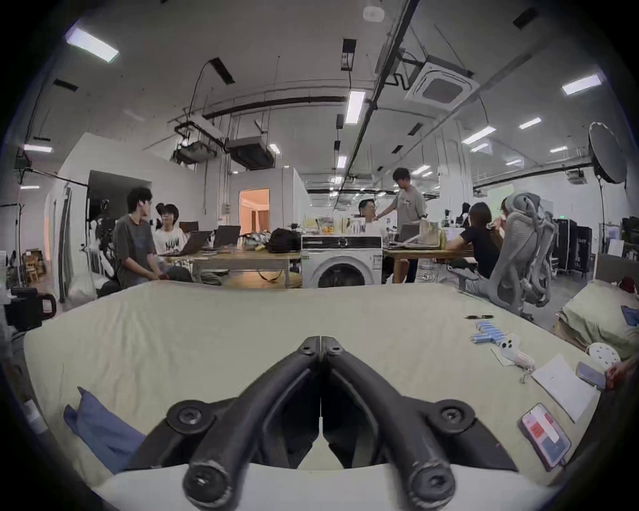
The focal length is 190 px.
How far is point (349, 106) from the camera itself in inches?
117.67

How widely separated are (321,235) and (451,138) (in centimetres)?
696.5

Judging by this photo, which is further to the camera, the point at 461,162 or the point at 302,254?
the point at 461,162

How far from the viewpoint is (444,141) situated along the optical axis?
4.815m

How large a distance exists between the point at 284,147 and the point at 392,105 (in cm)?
465.0

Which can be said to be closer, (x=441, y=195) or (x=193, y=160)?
(x=193, y=160)

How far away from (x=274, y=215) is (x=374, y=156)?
5600mm

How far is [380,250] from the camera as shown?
1.318 metres

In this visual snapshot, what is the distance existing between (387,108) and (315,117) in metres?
2.569

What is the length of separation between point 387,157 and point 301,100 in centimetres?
624.5

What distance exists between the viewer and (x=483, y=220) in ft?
3.564

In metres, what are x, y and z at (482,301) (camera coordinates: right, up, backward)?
(0.758, -0.214, -0.647)

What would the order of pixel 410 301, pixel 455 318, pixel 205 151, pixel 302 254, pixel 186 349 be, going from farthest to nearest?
pixel 205 151 → pixel 302 254 → pixel 410 301 → pixel 455 318 → pixel 186 349

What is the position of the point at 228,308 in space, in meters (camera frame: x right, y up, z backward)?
(-0.376, -0.219, -0.705)

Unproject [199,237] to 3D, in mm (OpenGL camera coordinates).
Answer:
(-880, 133, -1205)

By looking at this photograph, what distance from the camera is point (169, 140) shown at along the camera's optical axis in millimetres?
3909

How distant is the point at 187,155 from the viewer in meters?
4.293

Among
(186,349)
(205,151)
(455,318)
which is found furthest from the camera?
(205,151)

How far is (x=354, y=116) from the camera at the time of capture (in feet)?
11.059

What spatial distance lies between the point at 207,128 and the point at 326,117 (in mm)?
4225

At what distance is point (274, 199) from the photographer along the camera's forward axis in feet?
19.988

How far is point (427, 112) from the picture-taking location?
456.6 centimetres

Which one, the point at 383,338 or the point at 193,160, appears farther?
the point at 193,160
